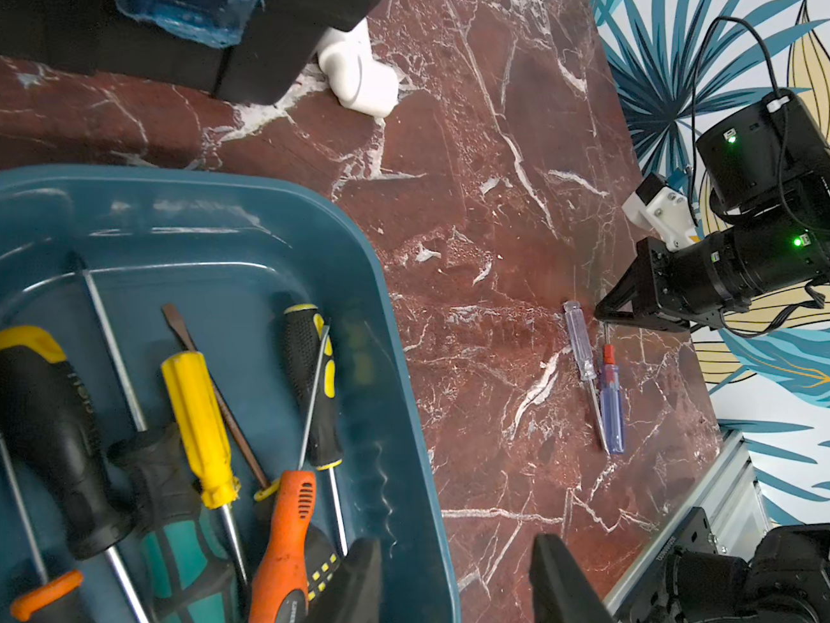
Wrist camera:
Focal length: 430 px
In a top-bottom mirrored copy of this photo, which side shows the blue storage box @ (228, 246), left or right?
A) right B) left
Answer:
B
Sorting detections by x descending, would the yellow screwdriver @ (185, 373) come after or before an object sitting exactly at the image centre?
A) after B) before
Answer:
A
